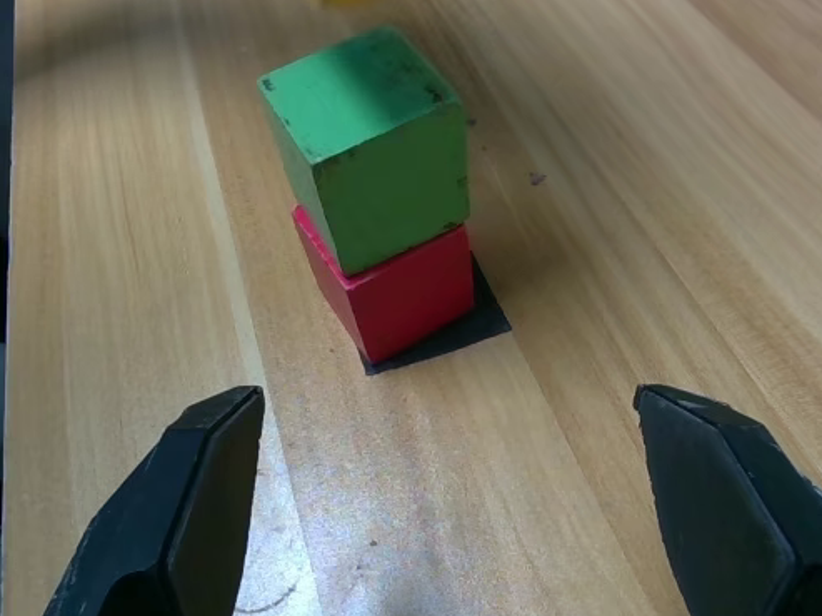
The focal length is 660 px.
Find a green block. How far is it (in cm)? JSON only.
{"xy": [369, 132], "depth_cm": 15.0}
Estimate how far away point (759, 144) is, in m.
0.234
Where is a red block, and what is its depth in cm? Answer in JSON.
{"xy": [392, 304], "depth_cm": 19.2}
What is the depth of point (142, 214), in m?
0.262
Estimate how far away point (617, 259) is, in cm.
21.8
